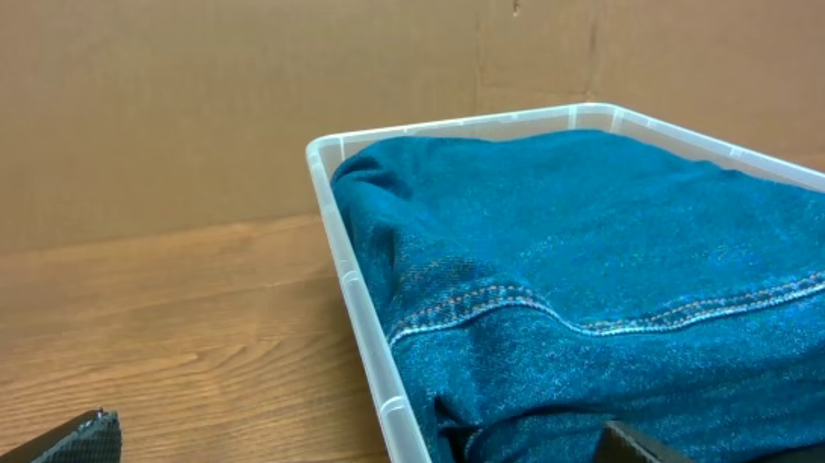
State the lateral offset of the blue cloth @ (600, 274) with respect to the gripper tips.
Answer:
About 11.3 centimeters right, I think.
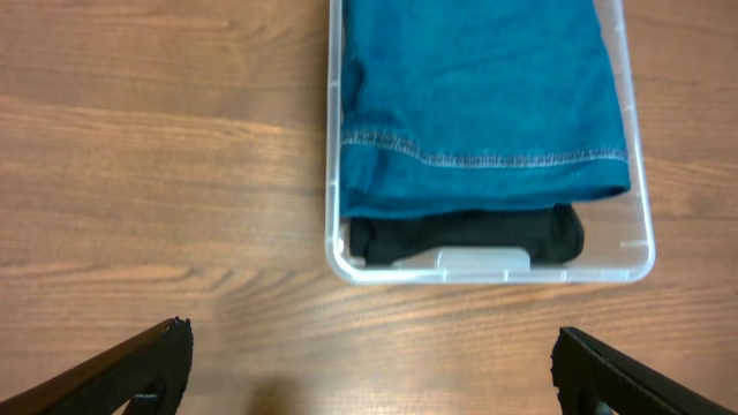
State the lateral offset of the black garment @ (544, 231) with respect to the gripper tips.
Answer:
About 17.0 centimeters right, I think.
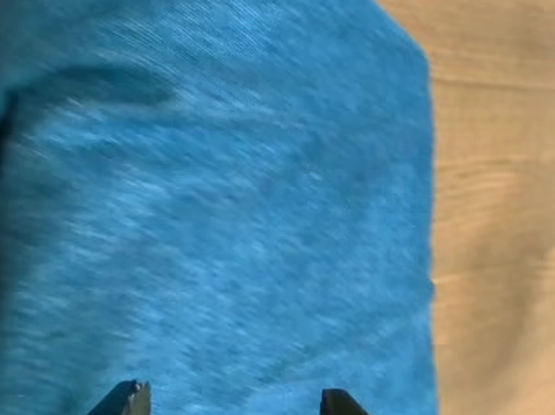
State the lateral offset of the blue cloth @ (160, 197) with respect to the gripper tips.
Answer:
About 2.4 centimeters left, I think.
